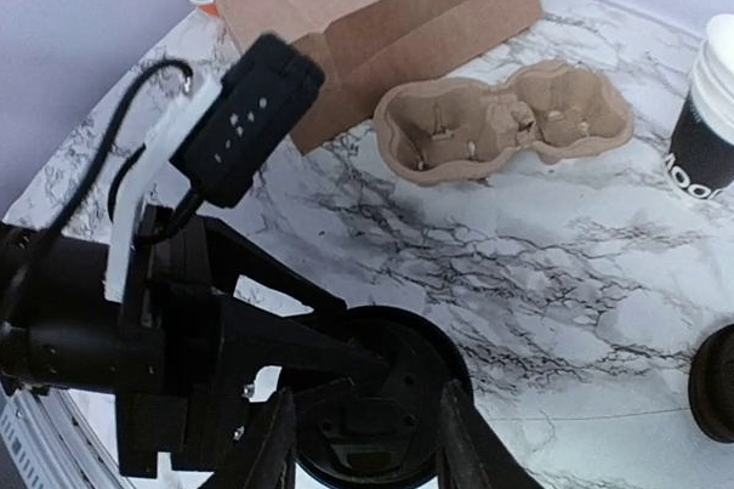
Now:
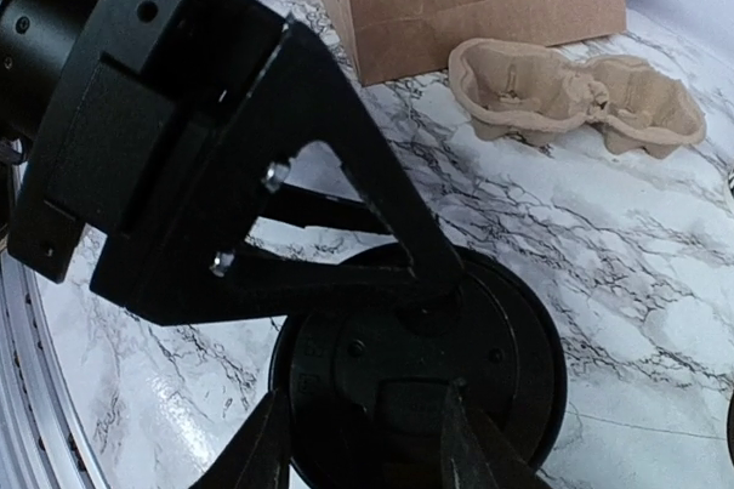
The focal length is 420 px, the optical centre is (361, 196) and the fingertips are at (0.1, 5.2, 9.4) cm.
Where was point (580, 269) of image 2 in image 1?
[531, 293]
